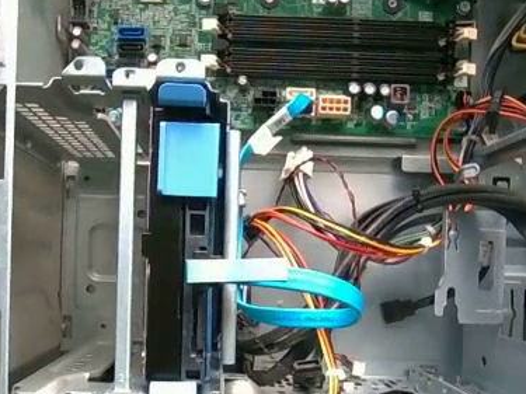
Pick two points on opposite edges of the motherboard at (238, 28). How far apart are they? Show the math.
Actual size ≈ 22.9 cm
Edge pixels: (72, 26), (462, 33)
Size in pixels = √((462 − 72)² + (33 − 26)²) = 390 px
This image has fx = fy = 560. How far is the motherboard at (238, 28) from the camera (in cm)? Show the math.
Distance from the camera = focal length × actual size ÷ size in pixels = 560 × 22.9 ÷ 390 = 32.9 cm
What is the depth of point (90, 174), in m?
0.351
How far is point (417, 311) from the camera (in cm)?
35.4
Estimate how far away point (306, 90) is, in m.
0.330
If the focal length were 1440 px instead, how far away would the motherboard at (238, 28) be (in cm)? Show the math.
Distance from the camera = focal length × actual size ÷ size in pixels = 1440 × 22.9 ÷ 390 = 84.6 cm
